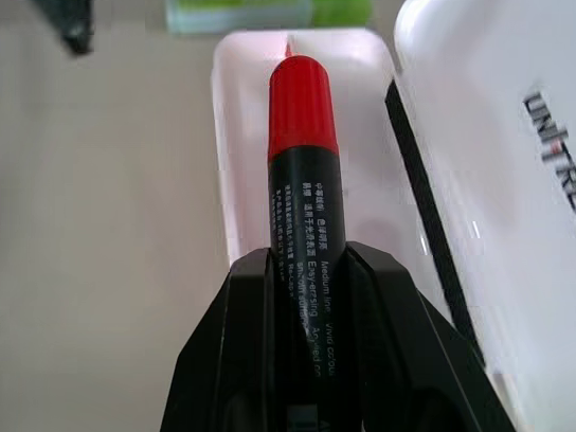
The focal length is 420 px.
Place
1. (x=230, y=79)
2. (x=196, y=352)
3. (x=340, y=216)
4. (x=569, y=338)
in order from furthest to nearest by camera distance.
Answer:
1. (x=230, y=79)
2. (x=569, y=338)
3. (x=340, y=216)
4. (x=196, y=352)

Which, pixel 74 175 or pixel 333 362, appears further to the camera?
pixel 74 175

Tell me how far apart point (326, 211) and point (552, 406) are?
10.9 centimetres

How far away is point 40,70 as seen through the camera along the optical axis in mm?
202

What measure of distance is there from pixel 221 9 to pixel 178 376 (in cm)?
21.5

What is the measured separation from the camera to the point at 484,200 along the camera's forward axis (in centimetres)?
16.4

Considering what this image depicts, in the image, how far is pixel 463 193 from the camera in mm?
172

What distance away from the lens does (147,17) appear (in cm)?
22.5

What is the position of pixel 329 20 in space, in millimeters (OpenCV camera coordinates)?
(23, -110, 236)

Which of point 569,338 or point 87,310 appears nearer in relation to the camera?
point 569,338

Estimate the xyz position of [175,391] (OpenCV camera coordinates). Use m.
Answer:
(-0.016, 0.025, 0.059)

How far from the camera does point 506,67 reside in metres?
0.15

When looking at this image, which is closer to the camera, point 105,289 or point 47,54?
point 105,289

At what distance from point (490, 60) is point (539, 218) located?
2.43 inches

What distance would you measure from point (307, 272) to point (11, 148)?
0.17m

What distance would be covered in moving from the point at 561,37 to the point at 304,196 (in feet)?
0.36

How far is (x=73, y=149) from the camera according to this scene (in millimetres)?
188

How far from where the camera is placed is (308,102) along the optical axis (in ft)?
0.35

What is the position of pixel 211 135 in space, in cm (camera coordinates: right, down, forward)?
(-3.7, -3.9, 20.1)

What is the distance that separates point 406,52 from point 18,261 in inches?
7.55

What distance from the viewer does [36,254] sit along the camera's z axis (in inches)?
6.63

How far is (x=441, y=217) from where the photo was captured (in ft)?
0.59

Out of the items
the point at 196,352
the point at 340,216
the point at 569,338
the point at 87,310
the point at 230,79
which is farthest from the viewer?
the point at 230,79
